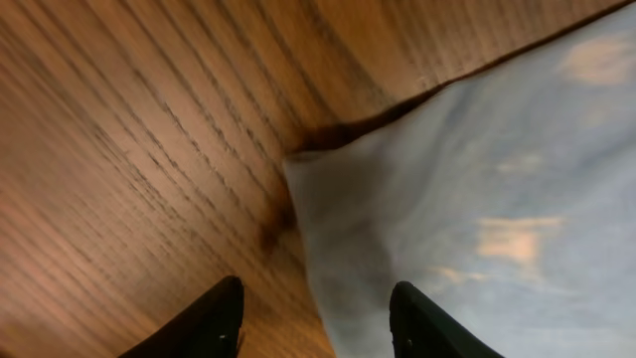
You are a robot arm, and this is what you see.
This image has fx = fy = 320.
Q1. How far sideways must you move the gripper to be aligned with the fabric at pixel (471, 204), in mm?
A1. right by 48 millimeters

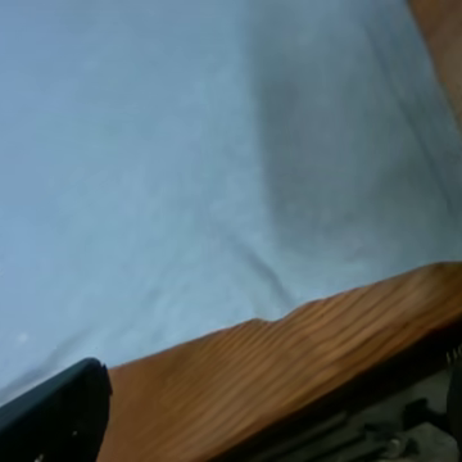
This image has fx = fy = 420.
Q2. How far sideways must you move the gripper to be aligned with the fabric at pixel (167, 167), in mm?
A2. left by 53 millimeters

